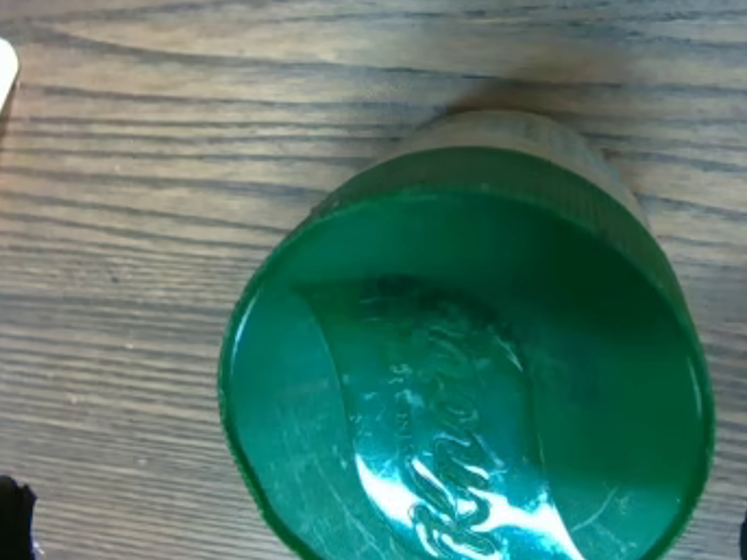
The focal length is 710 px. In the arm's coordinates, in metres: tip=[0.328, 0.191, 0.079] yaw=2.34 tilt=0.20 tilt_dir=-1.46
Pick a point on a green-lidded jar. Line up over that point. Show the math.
Green-lidded jar: pixel (467, 391)
Where the gripper would land: (405, 511)
Offset right in the image: about 0.008 m
Offset up in the image: about 0.019 m
Image right, in the arm's axes = (cos(yaw), sin(yaw)) = (cos(2.34), sin(2.34)) = (-0.696, 0.718)
Image up, in the arm's axes = (-sin(yaw), cos(yaw)) = (-0.718, -0.696)
Move = offset right * image right + offset up * image up = 0.008 * (-0.696, 0.718) + 0.019 * (-0.718, -0.696) = (-0.019, -0.007) m
Target = tip + move = (0.328, 0.191) + (-0.019, -0.007) = (0.309, 0.184) m
Length of the move = sqrt((-0.019)^2 + (-0.007)^2) = 0.02025 m
Lined up before moving (within 0.02 m)? 0.02025 >= 0.02, so no
